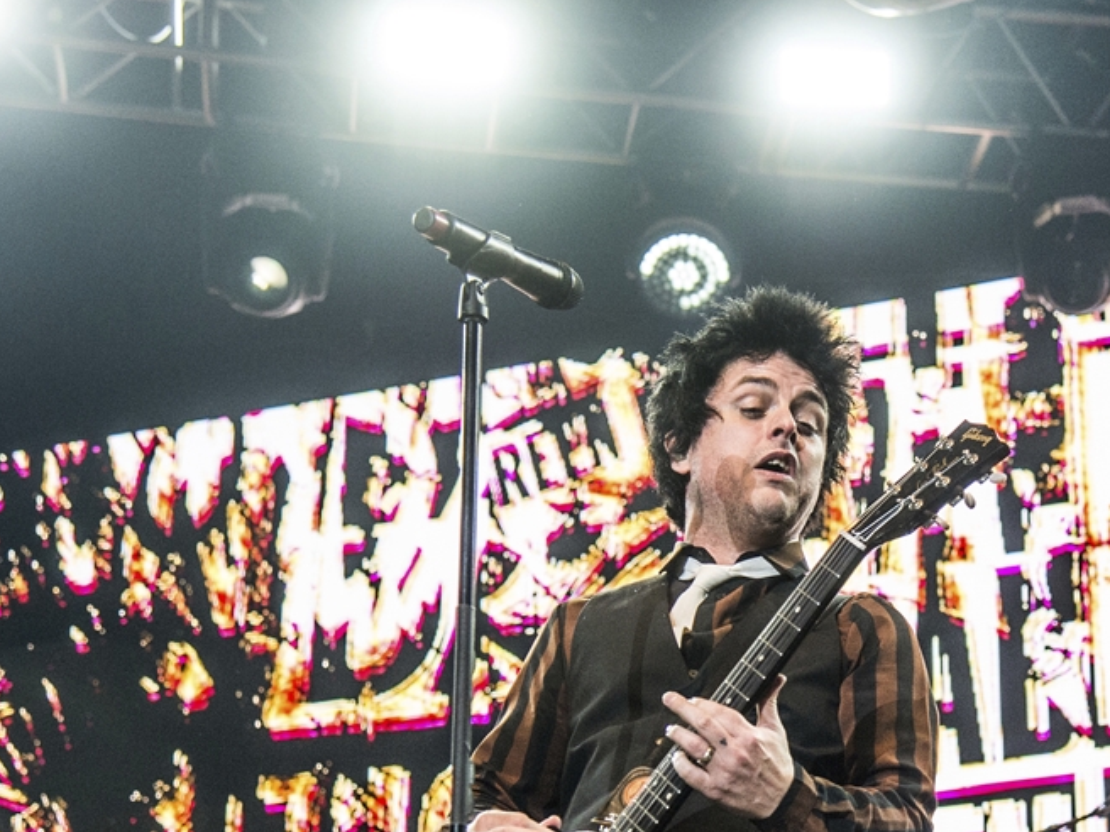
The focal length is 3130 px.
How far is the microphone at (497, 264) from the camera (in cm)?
285.0
